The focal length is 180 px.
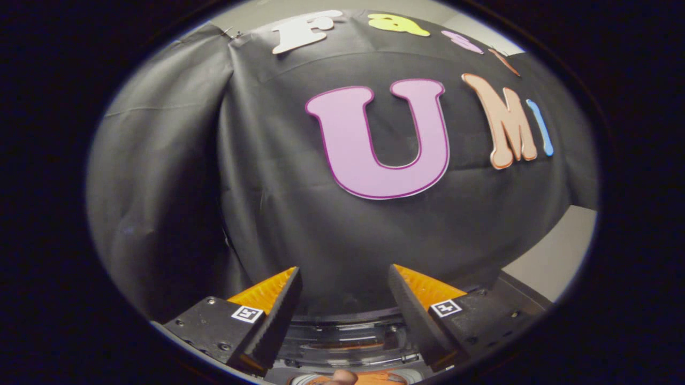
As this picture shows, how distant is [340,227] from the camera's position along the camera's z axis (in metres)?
0.39

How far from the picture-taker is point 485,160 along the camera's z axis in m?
0.32

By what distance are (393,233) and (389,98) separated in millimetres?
352

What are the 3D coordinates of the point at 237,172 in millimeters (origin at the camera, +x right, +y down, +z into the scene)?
(-243, -69, 330)

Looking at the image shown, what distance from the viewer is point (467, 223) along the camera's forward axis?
0.36 metres

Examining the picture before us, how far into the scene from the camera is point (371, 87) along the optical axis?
318mm

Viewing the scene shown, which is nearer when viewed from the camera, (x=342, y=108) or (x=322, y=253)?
(x=342, y=108)

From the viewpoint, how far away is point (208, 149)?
0.27 meters

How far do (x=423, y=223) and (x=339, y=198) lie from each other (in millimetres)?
204

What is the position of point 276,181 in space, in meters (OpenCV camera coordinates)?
(-0.166, -0.049, 0.387)

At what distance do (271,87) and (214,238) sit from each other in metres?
0.45

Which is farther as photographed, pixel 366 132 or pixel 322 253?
pixel 322 253

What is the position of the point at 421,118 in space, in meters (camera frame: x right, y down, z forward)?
(0.162, -0.202, 0.320)

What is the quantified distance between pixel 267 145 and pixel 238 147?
73 millimetres

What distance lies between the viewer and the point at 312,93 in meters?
0.34

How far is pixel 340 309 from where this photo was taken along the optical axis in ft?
1.37

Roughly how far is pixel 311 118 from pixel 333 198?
21.9 cm

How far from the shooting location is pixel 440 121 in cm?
31.4

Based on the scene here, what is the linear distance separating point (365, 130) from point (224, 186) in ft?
1.12

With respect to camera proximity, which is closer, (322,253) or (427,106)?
(427,106)

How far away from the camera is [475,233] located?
1.181ft
